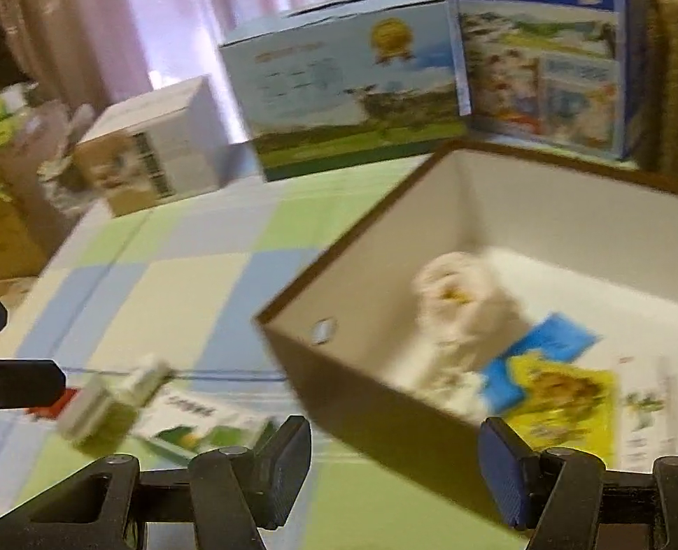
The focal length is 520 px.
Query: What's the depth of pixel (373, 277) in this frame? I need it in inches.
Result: 15.9 inches
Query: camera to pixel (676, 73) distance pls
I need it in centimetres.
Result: 53.2 centimetres
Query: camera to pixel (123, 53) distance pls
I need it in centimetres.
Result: 160.9 centimetres
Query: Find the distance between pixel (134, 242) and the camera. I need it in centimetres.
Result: 68.1 centimetres
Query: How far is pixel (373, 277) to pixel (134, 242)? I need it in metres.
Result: 0.417 metres
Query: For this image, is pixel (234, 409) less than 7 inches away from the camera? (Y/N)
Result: N
